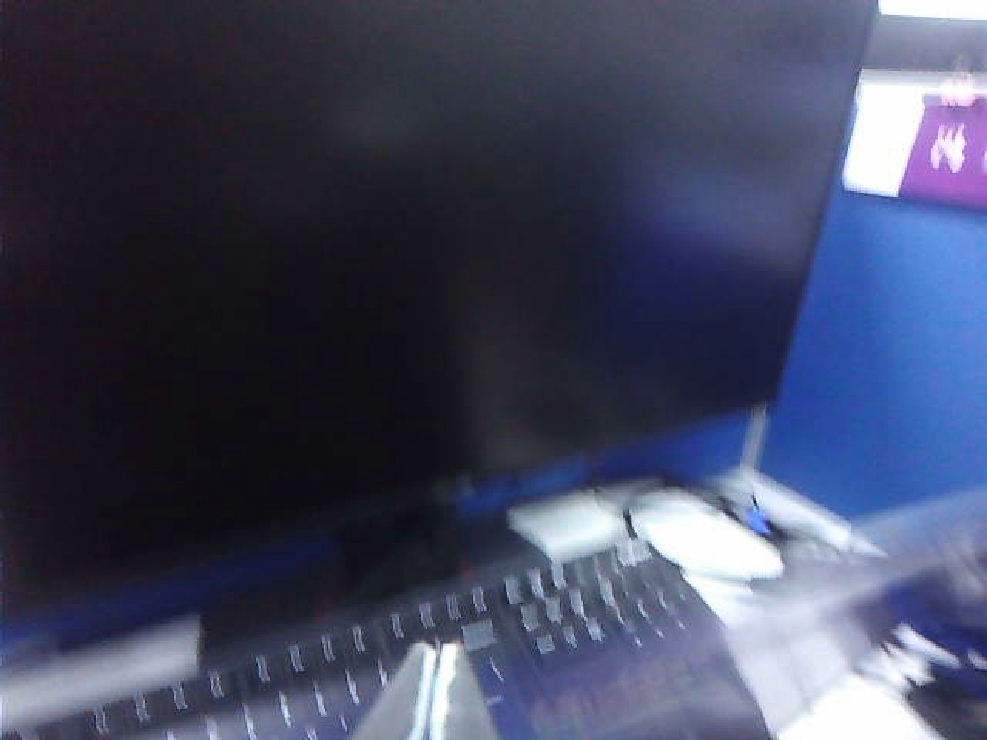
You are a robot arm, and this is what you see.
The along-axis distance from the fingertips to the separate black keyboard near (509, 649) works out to 246 millimeters.
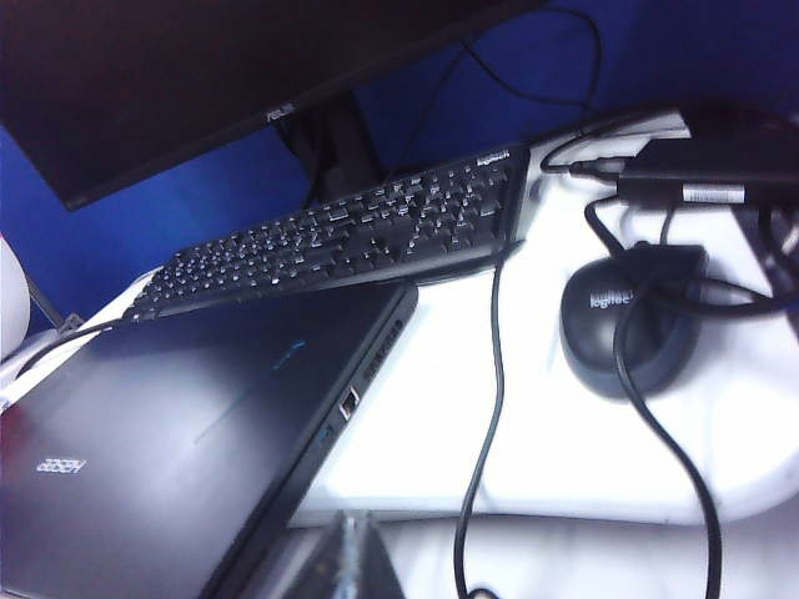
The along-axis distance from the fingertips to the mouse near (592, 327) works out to 146 millimeters.
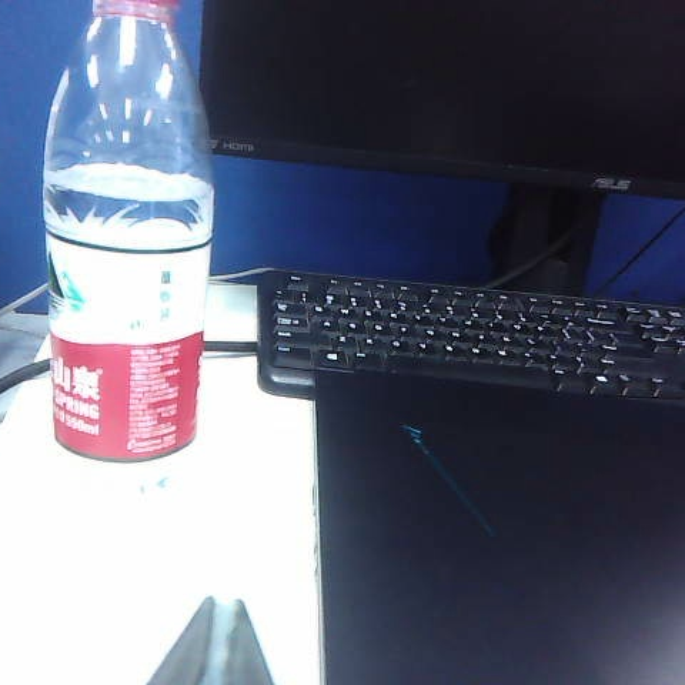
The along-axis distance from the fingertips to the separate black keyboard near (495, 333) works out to 365 millimeters.
